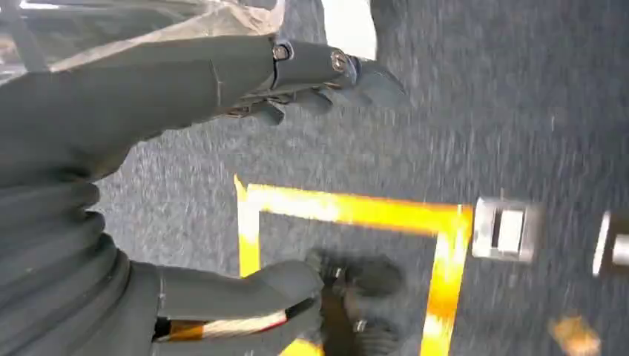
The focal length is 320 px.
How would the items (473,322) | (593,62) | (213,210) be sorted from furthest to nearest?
(213,210), (473,322), (593,62)

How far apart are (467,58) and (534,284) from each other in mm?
468

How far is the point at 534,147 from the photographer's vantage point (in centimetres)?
58.8

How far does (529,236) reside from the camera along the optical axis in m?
0.619

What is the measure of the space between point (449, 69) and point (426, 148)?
15.8 cm

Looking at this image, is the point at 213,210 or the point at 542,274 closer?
the point at 542,274

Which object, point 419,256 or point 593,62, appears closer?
point 593,62

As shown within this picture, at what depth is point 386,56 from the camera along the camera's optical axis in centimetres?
64.3

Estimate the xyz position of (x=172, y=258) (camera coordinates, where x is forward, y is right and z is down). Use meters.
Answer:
(0.989, -0.462, 0.246)

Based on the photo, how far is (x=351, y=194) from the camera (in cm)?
73.1

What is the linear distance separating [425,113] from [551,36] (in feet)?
0.795

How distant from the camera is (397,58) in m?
0.637

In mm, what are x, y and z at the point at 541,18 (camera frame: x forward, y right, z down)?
(547, 386, -281)

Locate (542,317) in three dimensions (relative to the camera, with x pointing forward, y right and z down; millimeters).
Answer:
(643, 455, 281)

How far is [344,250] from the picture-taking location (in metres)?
0.764

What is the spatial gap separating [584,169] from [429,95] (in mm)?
307

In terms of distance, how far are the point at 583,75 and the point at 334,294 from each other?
0.610 m

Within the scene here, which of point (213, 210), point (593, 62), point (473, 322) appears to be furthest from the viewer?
point (213, 210)

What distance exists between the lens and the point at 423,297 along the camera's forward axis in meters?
0.720

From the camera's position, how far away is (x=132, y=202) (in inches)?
39.52

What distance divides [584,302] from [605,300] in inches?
1.36

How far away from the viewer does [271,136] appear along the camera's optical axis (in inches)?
30.53

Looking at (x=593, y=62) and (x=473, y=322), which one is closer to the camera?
(x=593, y=62)
